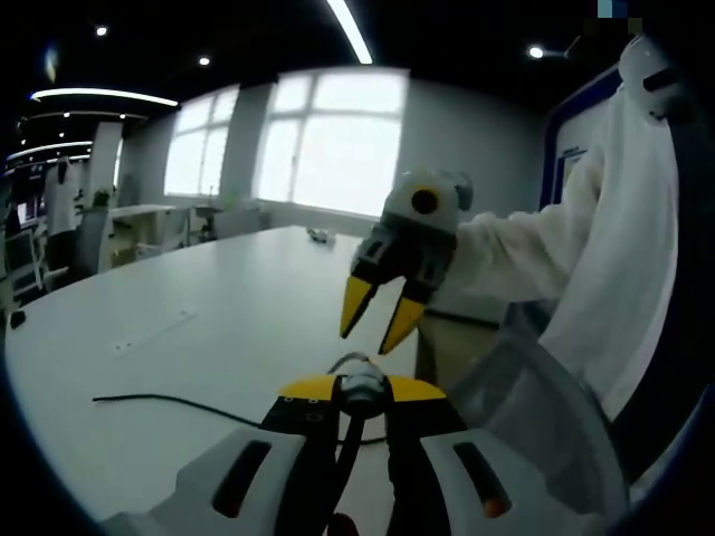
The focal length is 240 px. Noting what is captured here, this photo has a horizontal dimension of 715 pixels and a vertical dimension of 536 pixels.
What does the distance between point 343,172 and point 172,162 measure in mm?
3168

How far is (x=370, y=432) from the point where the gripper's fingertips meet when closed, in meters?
0.285

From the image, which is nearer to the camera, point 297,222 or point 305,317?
point 305,317

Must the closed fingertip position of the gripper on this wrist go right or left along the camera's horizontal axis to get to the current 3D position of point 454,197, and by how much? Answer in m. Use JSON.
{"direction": "right", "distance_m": 0.084}

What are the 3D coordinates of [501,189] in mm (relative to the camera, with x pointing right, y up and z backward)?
(1390, 806, -1949)

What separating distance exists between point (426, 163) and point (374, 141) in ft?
1.892

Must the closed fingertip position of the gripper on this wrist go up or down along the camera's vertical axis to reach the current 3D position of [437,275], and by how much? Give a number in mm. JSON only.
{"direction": "up", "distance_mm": 54}

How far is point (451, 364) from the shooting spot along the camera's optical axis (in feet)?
5.596

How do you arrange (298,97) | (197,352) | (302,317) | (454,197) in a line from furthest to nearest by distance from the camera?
(298,97), (302,317), (197,352), (454,197)

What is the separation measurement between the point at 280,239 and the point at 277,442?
1576 millimetres

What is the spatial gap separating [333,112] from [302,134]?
438mm

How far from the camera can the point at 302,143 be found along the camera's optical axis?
234.1cm

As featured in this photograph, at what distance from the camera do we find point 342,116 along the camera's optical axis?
2164 millimetres

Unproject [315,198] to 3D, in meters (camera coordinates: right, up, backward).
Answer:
(-0.498, 0.796, -2.487)

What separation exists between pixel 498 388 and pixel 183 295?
2.672 feet

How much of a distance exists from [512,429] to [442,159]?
232.5 centimetres

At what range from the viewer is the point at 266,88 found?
216.1 centimetres

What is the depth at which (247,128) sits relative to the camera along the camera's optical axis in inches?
92.85

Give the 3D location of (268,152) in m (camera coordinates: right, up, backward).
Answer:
(-1.115, 1.429, -2.451)

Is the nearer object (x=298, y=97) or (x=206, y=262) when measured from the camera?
(x=206, y=262)

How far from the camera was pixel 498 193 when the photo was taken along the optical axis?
1.968m

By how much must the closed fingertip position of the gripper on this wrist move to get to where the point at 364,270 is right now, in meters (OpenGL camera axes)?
(0.000, 0.058, -0.086)

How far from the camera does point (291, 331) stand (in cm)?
56.1

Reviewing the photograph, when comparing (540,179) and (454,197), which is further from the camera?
(540,179)

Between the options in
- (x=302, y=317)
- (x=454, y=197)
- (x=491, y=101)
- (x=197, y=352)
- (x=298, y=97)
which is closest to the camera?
(x=454, y=197)

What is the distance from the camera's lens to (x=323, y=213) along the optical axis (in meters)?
2.487

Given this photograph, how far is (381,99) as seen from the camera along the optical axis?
201.5 cm
